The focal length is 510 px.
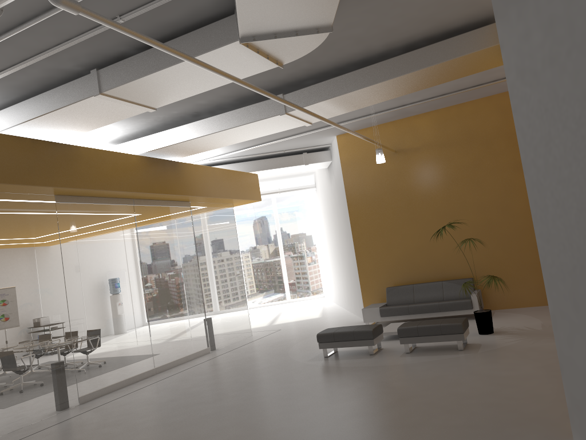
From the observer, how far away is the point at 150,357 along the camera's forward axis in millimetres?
9312

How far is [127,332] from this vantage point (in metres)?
8.92

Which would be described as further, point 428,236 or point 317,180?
point 317,180

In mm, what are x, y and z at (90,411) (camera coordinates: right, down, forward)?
(-2927, 2753, 7322)

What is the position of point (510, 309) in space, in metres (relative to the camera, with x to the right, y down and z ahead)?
(4.54, 1.86, 10.59)

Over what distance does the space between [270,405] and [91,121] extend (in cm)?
466

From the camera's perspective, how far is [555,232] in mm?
3811

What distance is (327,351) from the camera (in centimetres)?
854

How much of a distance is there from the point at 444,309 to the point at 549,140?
6.95m

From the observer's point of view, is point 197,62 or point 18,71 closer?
point 197,62

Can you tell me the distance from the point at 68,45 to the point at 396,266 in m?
8.31

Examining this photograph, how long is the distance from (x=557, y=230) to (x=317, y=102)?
470 centimetres

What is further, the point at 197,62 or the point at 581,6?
the point at 197,62

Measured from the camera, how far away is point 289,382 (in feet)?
23.6

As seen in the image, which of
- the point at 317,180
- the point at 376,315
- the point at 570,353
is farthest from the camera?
the point at 317,180

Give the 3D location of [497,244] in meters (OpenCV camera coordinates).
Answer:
(4.32, 0.51, 10.74)

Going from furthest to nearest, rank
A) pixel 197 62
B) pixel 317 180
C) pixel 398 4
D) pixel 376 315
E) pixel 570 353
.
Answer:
pixel 317 180 → pixel 376 315 → pixel 398 4 → pixel 197 62 → pixel 570 353

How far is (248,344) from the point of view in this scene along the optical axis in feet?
36.9

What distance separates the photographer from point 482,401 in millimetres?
5203

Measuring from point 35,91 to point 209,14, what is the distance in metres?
2.98

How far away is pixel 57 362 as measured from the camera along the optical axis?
7.59 meters

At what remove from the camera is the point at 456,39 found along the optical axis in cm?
688

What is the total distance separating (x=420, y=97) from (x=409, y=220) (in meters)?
2.87
